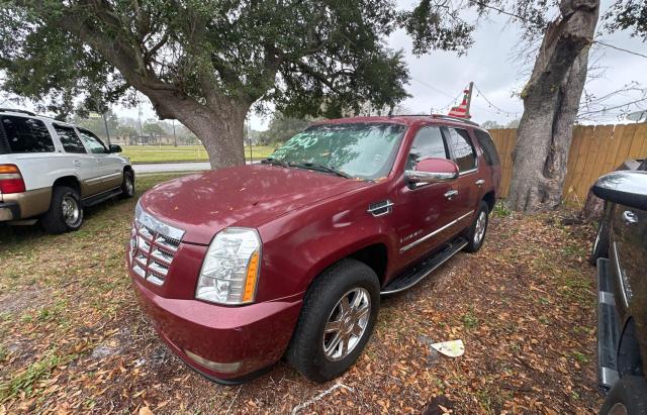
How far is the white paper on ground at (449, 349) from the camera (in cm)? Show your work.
Opposite edges: (432, 348), (463, 344)
True span ≈ 26.8 cm
Span in pixels = √((463 − 432)² + (348 − 344)²) = 31 px
Focal length ≈ 290 px
Depth = focal length × true span / span in pixels = 290 × 26.8 / 31 = 250.7 cm
